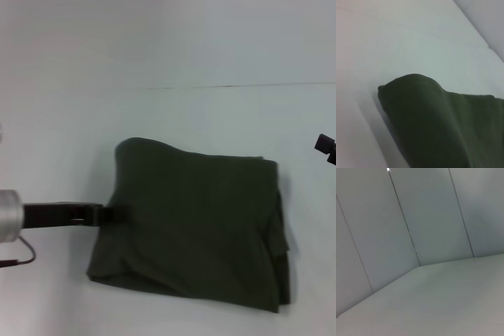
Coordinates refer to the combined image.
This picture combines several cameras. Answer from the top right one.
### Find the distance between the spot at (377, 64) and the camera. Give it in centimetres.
Looks like 31.1 centimetres.

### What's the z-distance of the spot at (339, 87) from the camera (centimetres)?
24.2 centimetres.

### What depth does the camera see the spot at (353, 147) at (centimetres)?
The spot at (353, 147) sits about 20.7 centimetres away.

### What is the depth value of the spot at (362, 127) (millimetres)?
About 226 millimetres.

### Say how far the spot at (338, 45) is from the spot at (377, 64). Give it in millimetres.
That's roughly 58 millimetres.

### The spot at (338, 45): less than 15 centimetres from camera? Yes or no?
No

